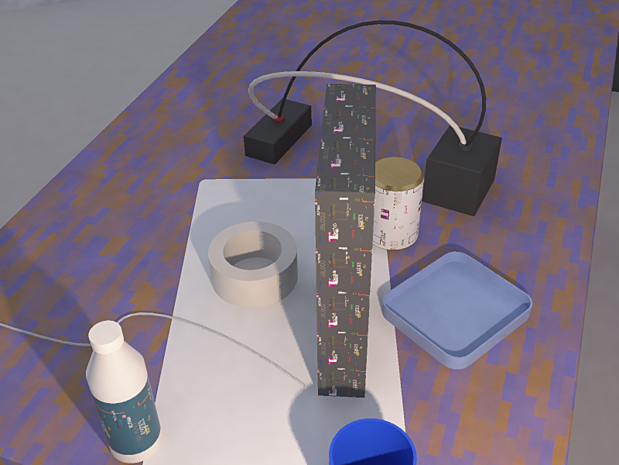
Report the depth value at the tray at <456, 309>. 94.2 cm.
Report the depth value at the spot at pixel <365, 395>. 84.7 cm.
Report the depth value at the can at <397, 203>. 97.4 cm.
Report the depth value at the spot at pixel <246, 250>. 101.5 cm.
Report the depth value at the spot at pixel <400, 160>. 100.5 cm.
